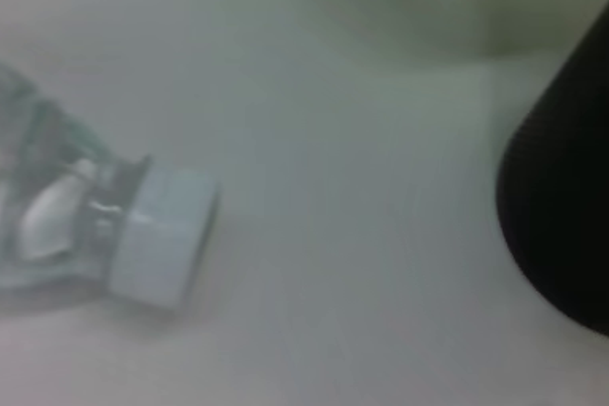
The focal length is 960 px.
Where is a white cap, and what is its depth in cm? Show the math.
Position in the image: (151, 269)
Opposite edges: (141, 301), (185, 170)
Size in the image = √((185 - 141)² + (301 - 170)²) = 138 px
True size ≈ 3.2 cm
Distance = focal length · true size / size in the image = 960 · 3.2 / 138 = 22.3 cm
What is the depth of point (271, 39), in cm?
29.6
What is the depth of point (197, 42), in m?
0.290
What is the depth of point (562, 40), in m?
0.320
